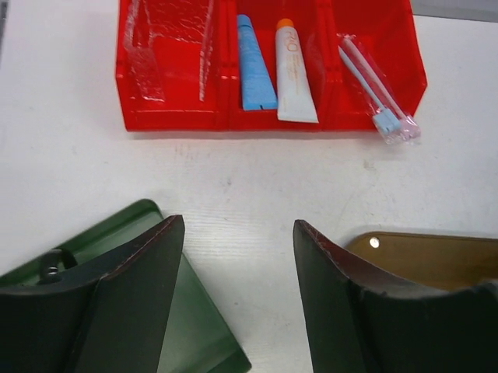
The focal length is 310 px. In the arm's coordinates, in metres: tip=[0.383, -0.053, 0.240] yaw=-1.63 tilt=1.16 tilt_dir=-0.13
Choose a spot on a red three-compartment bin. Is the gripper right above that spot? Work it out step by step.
Red three-compartment bin: at (179, 71)
Spot straight below the gripper: (214, 253)
Error right in the picture ≈ -0.057 m
Error up in the picture ≈ 0.237 m
Picture right, in the arm's axes = (cos(yaw), sin(yaw)) = (cos(-1.63), sin(-1.63)) = (-0.059, -0.998)
Picture up, in the arm's axes = (-sin(yaw), cos(yaw)) = (0.998, -0.059)
Move = error right · picture right + error up · picture up = -0.057 · (-0.059, -0.998) + 0.237 · (0.998, -0.059) = (0.240, 0.043) m
Target = tip + move = (0.383, -0.053) + (0.240, 0.043) = (0.623, -0.010) m
Length of the move = √(0.240² + 0.043²) = 0.244 m
Lined up (within 0.02 m)? 0.244 ≥ 0.02, so no
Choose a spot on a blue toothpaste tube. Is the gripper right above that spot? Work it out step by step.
Blue toothpaste tube: at (258, 91)
Spot straight below the gripper: (214, 253)
Error right in the picture ≈ 0.043 m
Error up in the picture ≈ 0.191 m
Picture right, in the arm's axes = (cos(yaw), sin(yaw)) = (cos(-1.63), sin(-1.63)) = (-0.059, -0.998)
Picture up, in the arm's axes = (-sin(yaw), cos(yaw)) = (0.998, -0.059)
Move = error right · picture right + error up · picture up = 0.043 · (-0.059, -0.998) + 0.191 · (0.998, -0.059) = (0.188, -0.054) m
Target = tip + move = (0.383, -0.053) + (0.188, -0.054) = (0.571, -0.107) m
Length of the move = √(0.188² + (-0.054)²) = 0.196 m
Lined up (within 0.02 m)? 0.196 ≥ 0.02, so no
